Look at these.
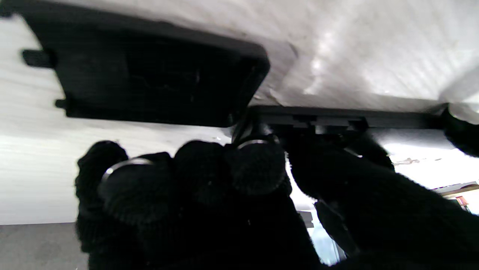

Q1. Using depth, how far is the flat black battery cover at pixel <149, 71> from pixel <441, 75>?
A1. 4.4 in

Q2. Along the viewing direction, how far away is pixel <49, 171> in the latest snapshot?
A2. 4.9 in

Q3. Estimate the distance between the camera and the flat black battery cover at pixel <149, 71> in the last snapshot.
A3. 2.3 in

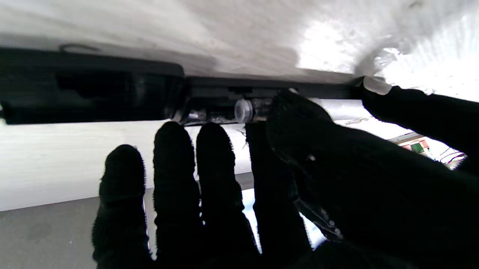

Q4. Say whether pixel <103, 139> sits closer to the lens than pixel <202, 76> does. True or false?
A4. False

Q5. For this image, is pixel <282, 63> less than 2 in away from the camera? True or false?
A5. False

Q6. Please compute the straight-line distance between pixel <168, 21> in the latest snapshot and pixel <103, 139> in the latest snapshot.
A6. 3.9 in

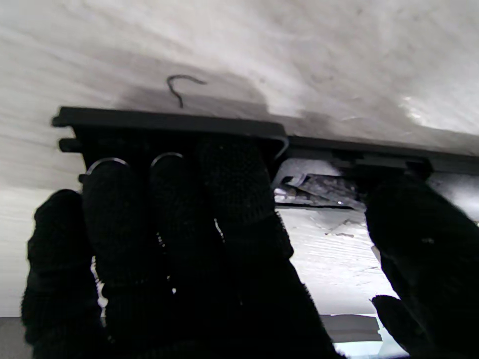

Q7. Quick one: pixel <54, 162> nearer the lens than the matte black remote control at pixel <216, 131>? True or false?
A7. False

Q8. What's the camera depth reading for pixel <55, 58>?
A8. 2.3 in

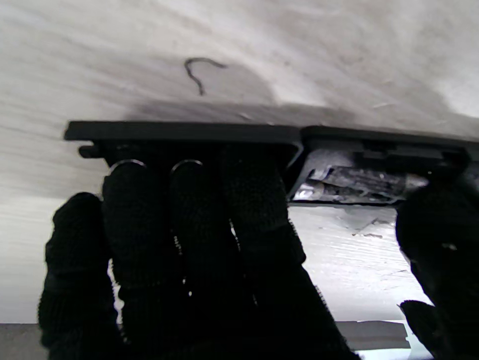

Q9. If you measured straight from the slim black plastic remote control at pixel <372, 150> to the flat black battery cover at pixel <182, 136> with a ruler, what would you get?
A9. 2.1 in

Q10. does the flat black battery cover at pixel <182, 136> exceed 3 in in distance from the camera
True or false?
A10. False

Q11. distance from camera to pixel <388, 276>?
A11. 10.3 in

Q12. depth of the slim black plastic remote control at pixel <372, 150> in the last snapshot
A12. 3.1 in

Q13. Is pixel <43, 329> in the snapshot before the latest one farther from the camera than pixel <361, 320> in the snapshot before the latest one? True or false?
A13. False

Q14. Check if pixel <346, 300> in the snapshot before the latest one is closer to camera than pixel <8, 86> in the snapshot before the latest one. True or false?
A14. False

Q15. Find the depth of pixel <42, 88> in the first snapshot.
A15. 2.5 in

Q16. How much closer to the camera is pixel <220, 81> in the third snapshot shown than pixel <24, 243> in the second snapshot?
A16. 9.3 in

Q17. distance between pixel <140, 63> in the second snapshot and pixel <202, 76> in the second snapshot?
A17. 1.0 in

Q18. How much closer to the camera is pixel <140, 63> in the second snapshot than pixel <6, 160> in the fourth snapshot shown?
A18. 0.8 in

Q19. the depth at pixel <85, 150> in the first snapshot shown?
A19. 4.2 in

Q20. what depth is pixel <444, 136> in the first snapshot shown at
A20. 4.6 in

